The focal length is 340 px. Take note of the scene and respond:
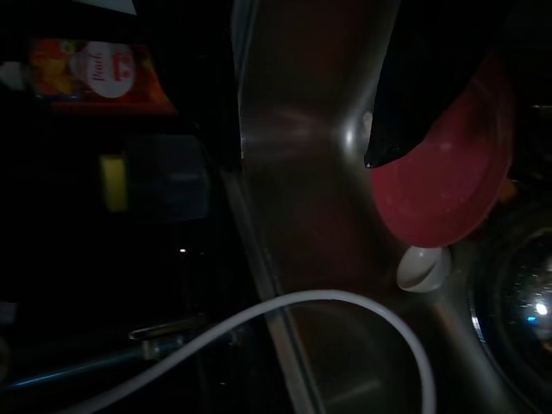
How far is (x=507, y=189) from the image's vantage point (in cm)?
30.5

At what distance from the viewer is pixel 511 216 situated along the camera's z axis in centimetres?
26.4

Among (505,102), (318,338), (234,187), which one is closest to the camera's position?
(505,102)

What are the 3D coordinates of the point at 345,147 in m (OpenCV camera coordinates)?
(0.103, -0.096, 0.506)

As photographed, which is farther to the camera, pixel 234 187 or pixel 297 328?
pixel 234 187

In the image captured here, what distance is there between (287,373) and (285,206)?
20.2 cm

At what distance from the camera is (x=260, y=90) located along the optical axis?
1.443 feet

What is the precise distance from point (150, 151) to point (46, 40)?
0.184 m

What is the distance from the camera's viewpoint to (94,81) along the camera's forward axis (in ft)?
1.451

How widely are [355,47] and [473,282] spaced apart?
308mm

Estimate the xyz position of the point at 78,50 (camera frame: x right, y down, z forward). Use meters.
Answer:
(-0.257, -0.212, 0.441)

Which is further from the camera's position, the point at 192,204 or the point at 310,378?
the point at 192,204

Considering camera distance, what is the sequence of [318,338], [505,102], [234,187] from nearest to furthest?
1. [505,102]
2. [318,338]
3. [234,187]

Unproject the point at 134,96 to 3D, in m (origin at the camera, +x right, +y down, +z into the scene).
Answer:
(-0.193, -0.160, 0.463)

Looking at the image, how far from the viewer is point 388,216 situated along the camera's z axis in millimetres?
430

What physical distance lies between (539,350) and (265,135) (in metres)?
0.371

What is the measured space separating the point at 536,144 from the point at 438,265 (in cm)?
15.9

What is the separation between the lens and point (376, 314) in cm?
38.5

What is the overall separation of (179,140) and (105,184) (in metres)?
0.131

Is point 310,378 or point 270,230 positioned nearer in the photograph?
point 310,378

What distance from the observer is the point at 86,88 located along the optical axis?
440 millimetres

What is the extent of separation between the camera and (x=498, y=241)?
0.276m

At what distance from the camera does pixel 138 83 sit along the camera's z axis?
1.515ft
